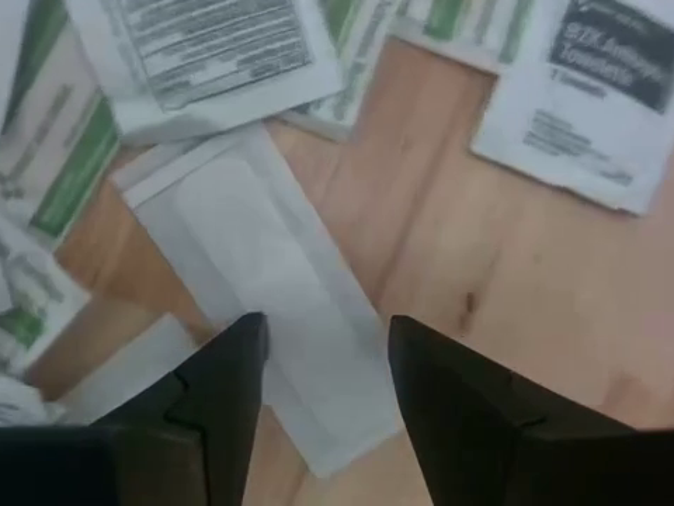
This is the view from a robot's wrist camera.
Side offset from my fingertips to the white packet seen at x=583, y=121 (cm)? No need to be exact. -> 5 cm to the right, roughly.
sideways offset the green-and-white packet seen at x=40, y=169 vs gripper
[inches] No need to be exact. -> Roughly 2 in to the left.
